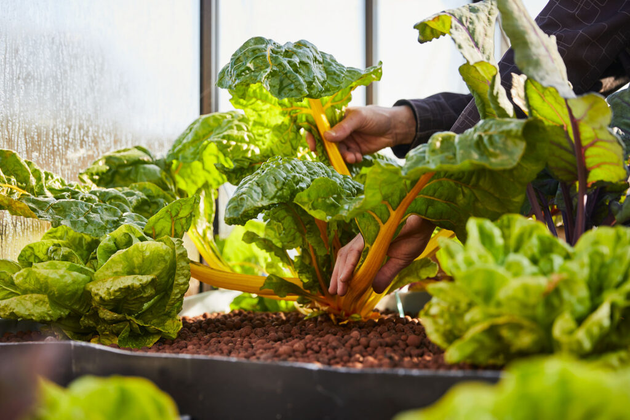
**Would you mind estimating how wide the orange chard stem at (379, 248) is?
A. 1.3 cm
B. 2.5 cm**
B

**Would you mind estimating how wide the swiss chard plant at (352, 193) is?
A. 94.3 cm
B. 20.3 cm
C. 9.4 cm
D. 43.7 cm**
D

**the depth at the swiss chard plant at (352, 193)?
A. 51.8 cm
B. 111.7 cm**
B

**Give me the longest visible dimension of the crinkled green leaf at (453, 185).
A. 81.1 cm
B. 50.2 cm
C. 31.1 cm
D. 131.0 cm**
C

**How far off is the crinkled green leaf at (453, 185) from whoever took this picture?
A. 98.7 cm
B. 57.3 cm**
A

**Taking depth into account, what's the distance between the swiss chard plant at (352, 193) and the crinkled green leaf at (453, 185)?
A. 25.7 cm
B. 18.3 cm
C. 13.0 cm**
B

